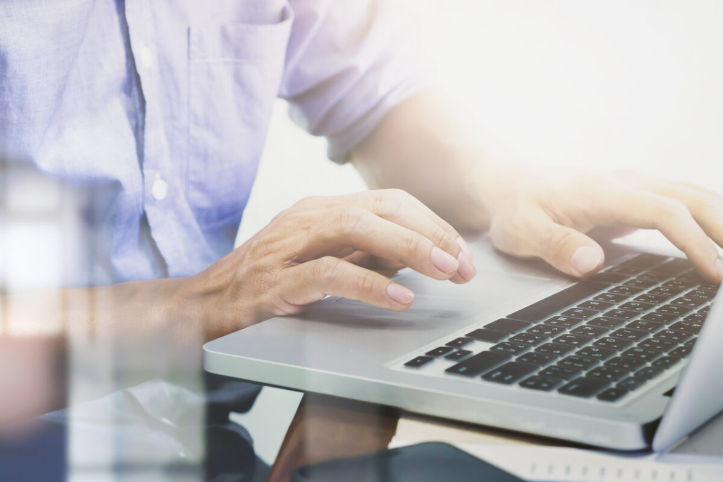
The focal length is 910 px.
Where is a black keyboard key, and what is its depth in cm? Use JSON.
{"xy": [558, 301], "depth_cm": 58.3}
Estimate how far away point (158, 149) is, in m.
0.790
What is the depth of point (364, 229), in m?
0.586
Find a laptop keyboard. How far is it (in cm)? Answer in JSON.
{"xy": [590, 334], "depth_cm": 51.8}
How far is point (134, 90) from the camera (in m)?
0.780
